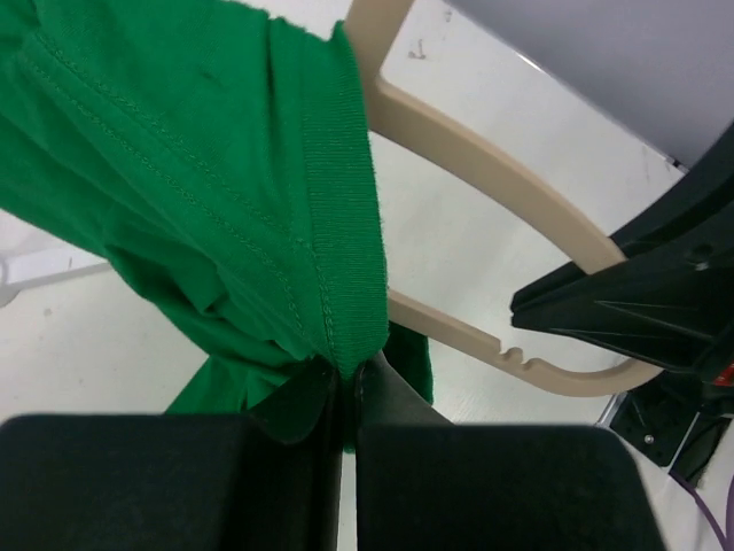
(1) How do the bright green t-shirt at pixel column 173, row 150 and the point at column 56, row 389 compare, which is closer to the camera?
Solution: bright green t-shirt at pixel column 173, row 150
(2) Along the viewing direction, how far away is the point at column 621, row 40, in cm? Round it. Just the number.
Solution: 56
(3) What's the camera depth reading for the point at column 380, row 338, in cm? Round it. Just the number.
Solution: 12
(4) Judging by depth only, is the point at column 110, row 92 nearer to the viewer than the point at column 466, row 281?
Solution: yes
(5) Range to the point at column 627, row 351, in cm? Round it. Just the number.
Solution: 21
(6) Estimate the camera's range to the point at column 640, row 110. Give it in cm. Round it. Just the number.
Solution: 61
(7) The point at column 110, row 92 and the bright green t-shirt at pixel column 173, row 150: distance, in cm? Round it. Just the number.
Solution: 2
